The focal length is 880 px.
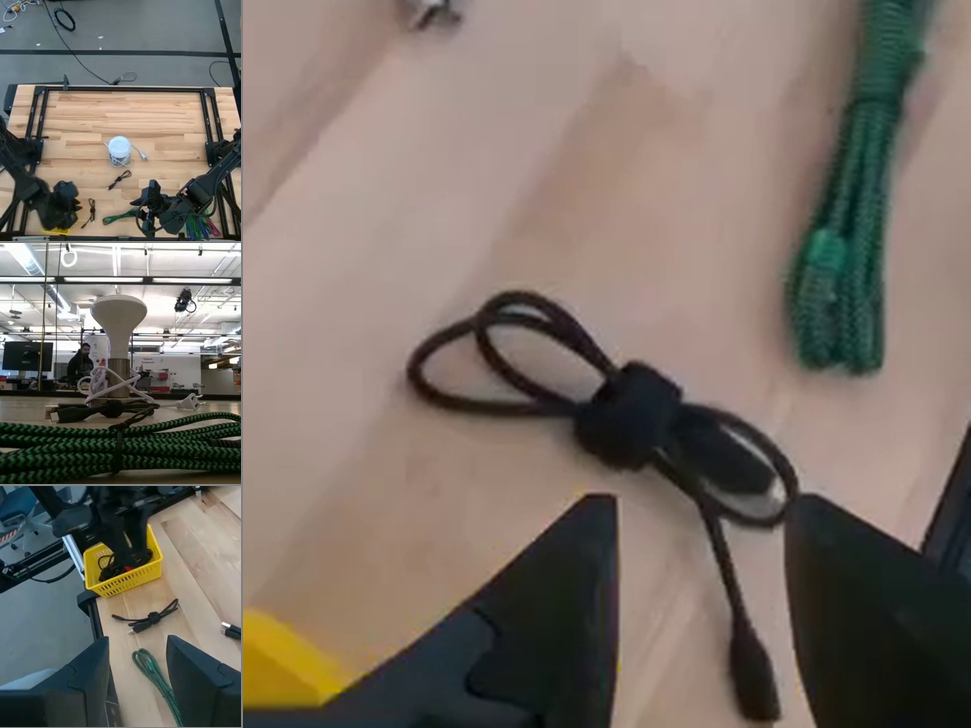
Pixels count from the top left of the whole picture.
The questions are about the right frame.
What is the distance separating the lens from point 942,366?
0.895 feet

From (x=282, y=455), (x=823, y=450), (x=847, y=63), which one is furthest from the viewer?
(x=847, y=63)

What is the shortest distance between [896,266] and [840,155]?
4.0 centimetres

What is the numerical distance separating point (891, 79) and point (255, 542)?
217mm

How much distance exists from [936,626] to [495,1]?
0.685ft

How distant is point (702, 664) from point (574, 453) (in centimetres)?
6.5

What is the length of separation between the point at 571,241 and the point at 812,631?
0.504 feet

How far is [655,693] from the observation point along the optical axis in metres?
0.221

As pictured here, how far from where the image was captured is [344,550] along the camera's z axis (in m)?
0.198

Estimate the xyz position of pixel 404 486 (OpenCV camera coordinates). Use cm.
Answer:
(-4.7, 2.9, 20.5)

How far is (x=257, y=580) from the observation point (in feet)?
0.624

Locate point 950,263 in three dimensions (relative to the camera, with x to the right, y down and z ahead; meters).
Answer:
(0.111, -0.032, 0.281)

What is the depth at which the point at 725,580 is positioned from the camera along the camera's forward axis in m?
0.225

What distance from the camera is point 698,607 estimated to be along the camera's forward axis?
0.753 feet

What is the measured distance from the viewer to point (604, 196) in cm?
23.7

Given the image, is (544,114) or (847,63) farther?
(847,63)

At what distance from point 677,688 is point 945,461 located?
0.111 m

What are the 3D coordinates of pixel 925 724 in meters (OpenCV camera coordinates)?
(0.025, 0.028, 0.067)

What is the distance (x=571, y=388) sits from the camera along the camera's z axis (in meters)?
0.224

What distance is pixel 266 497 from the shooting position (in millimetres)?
194

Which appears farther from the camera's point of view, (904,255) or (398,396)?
(904,255)

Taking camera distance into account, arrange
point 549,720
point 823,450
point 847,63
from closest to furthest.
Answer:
point 549,720 < point 823,450 < point 847,63

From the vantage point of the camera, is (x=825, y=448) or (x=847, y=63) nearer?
(x=825, y=448)
